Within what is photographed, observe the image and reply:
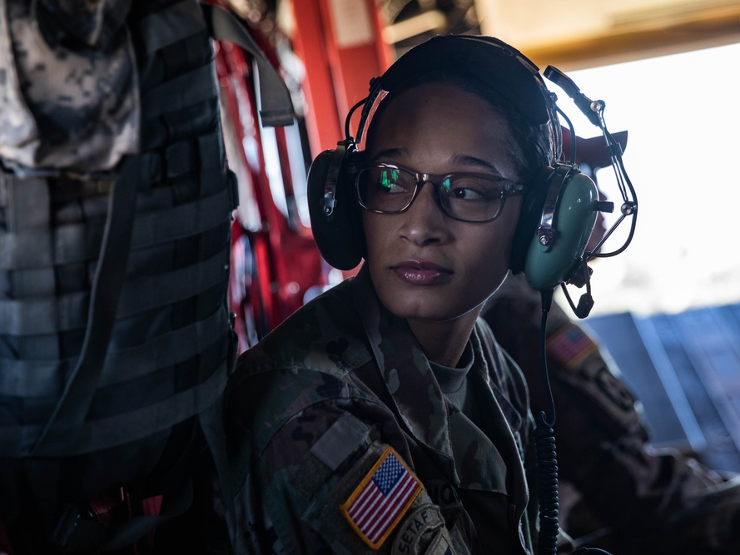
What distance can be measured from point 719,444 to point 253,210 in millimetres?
2374

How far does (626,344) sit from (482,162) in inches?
139

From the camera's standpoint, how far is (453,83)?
105 centimetres

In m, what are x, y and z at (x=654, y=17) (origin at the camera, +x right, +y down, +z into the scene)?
(2.24, -2.04, 5.49)

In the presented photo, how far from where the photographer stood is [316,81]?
10.5ft

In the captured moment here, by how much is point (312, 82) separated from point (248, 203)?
109 centimetres

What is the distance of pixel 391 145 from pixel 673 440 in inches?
95.1

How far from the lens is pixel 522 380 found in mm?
1352

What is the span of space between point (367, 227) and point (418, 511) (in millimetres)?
420

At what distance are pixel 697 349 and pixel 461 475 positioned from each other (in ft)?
12.4

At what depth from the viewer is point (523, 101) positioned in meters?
1.05

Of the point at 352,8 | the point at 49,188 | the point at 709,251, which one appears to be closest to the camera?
the point at 49,188

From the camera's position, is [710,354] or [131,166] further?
[710,354]

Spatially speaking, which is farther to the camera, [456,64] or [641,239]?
[641,239]

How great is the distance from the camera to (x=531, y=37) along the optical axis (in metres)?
5.65

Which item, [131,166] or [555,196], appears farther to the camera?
[555,196]

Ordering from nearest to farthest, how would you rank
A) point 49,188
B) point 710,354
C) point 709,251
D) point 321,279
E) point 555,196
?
1. point 49,188
2. point 555,196
3. point 321,279
4. point 710,354
5. point 709,251

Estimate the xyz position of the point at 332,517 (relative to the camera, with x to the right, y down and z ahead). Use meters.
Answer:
(-0.04, 0.28, 0.81)

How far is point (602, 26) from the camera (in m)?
5.61

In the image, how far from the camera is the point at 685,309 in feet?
16.6

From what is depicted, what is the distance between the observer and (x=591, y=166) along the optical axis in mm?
1613

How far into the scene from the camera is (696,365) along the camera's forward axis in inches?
161

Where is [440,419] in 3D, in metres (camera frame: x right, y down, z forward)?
(0.10, 0.20, 1.00)
